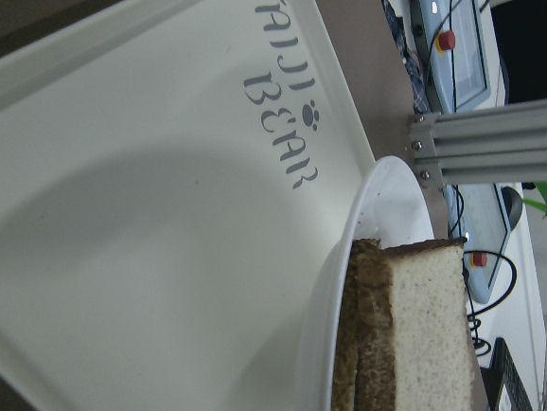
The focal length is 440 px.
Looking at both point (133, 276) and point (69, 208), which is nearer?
point (69, 208)

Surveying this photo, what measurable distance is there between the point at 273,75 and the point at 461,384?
0.675 ft

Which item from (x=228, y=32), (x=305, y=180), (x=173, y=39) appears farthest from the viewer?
(x=305, y=180)

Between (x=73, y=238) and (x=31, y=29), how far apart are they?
0.278ft

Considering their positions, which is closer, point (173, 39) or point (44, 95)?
point (44, 95)

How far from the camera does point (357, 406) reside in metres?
0.168

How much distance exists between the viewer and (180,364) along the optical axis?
0.225 m

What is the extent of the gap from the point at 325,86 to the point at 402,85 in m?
0.124

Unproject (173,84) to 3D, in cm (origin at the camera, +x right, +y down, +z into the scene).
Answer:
(-5.1, -6.1, 22.7)

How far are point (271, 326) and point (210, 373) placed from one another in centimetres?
5.1

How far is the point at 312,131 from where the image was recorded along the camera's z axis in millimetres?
310

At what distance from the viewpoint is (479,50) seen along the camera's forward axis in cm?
74.2

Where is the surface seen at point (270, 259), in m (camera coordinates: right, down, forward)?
(-0.002, 0.034, 0.275)

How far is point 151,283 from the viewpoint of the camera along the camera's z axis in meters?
0.214

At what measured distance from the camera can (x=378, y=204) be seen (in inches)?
9.70

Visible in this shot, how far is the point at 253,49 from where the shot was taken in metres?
0.269

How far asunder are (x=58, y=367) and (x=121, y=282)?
0.139 feet

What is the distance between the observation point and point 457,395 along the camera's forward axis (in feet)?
0.684

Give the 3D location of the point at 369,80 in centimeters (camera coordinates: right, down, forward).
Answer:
(7.9, -10.3, 36.5)

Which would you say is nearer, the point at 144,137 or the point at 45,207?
the point at 45,207

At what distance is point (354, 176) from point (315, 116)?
64mm

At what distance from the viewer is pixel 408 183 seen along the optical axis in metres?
0.260

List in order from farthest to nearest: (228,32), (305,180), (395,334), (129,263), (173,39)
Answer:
(305,180) > (228,32) > (173,39) > (129,263) > (395,334)
